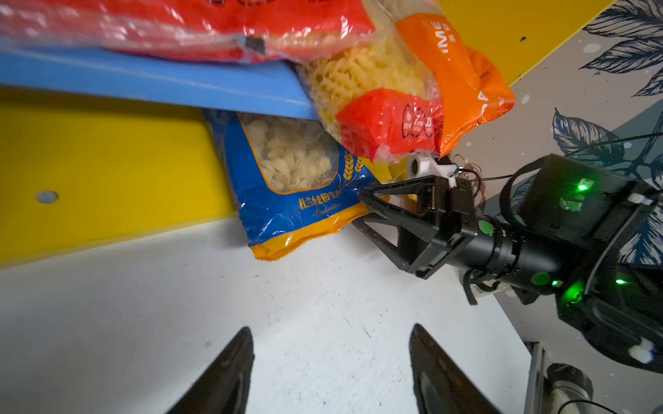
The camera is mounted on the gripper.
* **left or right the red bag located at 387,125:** right
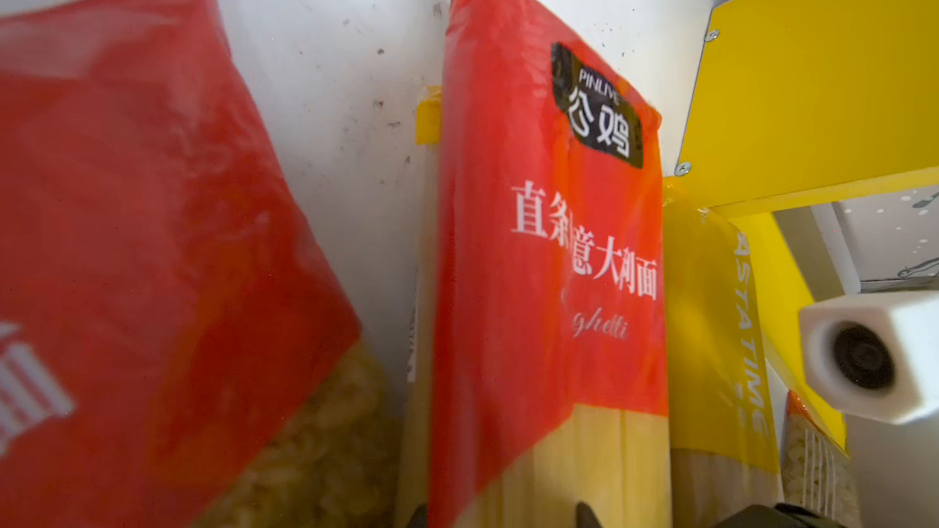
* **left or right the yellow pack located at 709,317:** right
